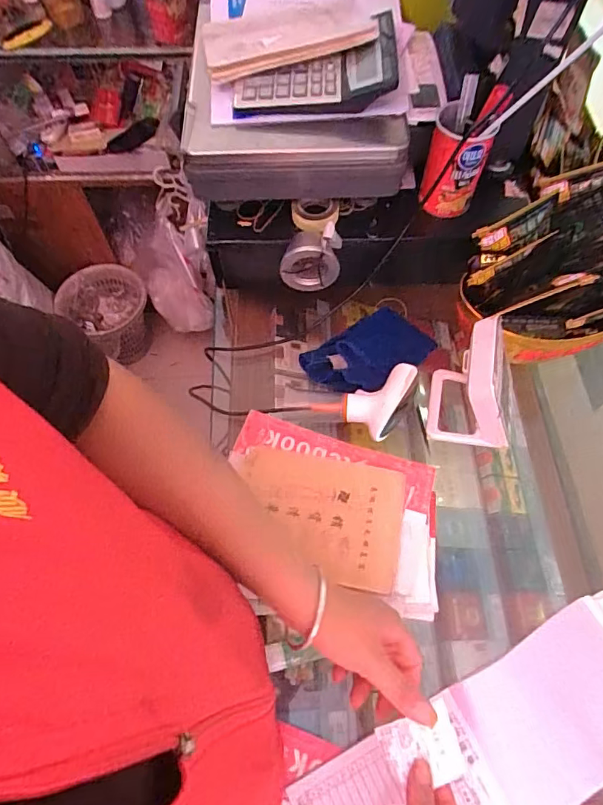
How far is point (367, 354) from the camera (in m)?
0.601
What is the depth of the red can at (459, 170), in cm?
58.2
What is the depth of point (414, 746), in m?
0.380
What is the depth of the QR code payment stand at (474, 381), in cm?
55.0
